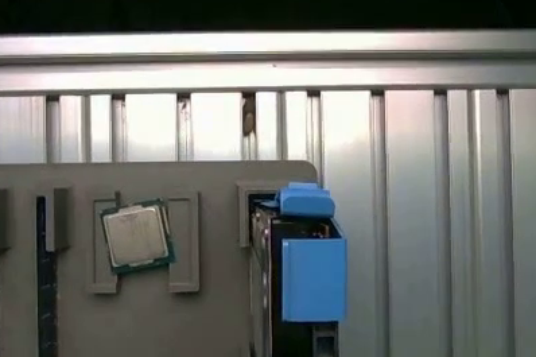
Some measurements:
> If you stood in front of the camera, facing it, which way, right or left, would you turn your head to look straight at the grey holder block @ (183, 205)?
Right
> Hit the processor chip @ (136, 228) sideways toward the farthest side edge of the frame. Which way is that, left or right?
Right
